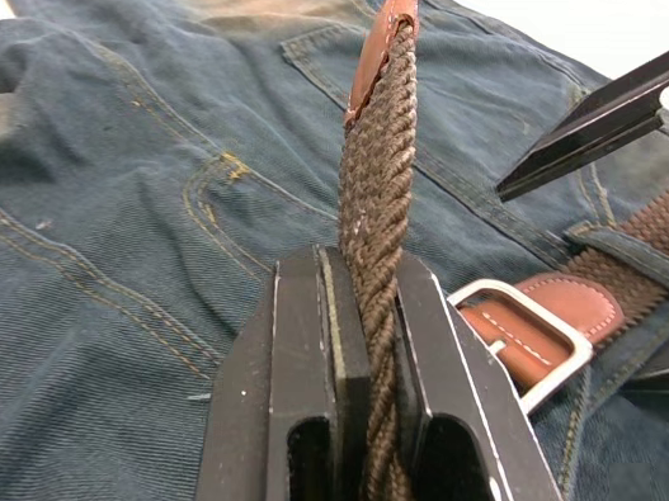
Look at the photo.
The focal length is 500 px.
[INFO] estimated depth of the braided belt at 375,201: 3.0 inches
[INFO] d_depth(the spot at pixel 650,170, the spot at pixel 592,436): 3.8 inches
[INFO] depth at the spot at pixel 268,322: 2.7 inches
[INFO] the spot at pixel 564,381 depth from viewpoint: 5.7 inches
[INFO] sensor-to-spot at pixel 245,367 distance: 2.5 inches
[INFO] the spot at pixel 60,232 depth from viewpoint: 7.2 inches
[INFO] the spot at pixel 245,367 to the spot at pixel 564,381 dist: 4.4 inches
